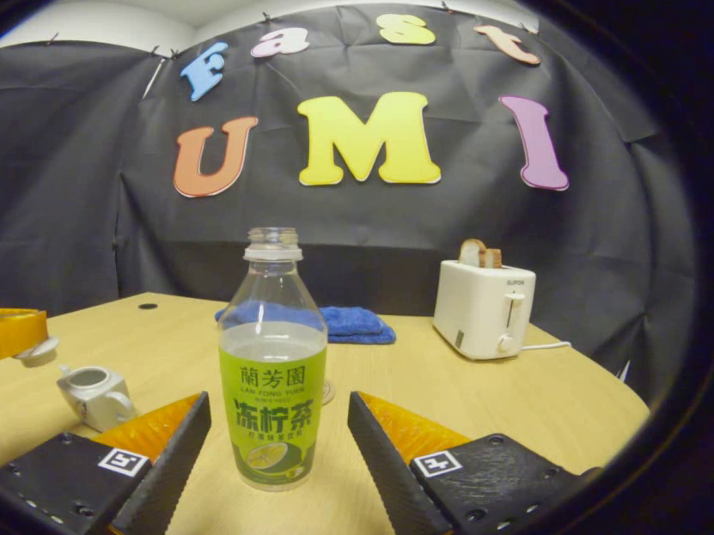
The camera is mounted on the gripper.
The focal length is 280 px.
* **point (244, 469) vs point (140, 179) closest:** point (244, 469)
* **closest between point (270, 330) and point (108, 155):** point (270, 330)
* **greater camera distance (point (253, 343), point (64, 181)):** point (64, 181)
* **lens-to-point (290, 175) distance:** 0.69 m
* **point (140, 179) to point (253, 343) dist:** 1.12 m
